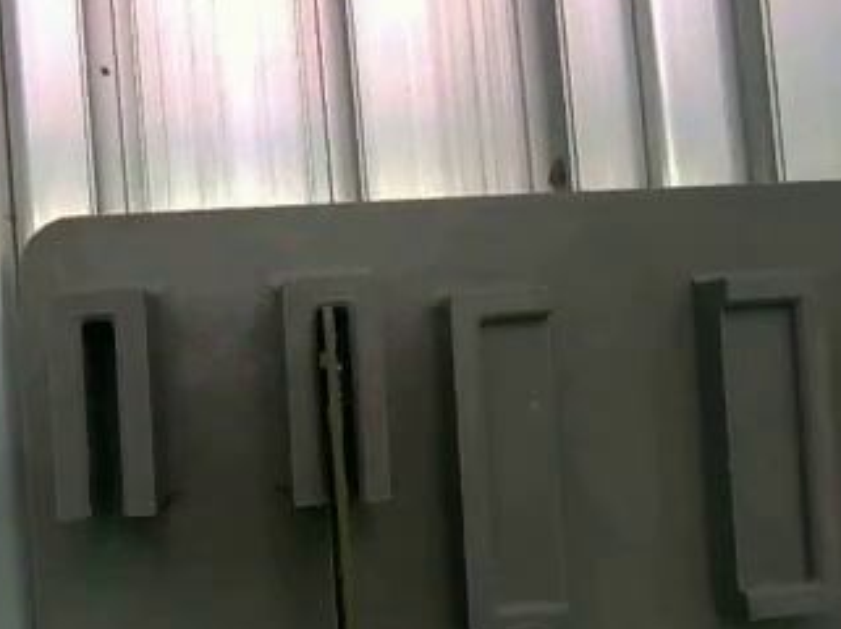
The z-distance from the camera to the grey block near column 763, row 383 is 7 inches.
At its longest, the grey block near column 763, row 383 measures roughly 2 inches.
